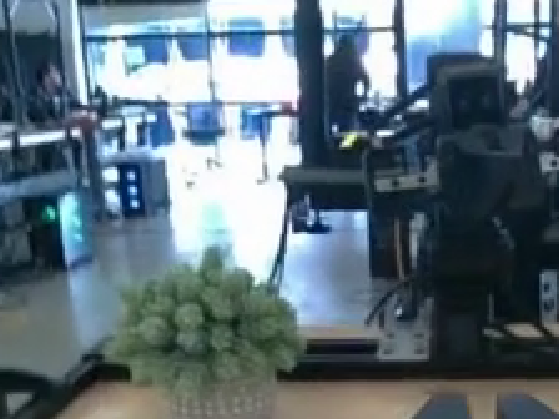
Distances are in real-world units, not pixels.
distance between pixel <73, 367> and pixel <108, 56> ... 4.63 m
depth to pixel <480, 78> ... 0.62 m
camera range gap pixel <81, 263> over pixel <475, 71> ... 4.42 m
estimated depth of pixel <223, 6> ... 5.20 m
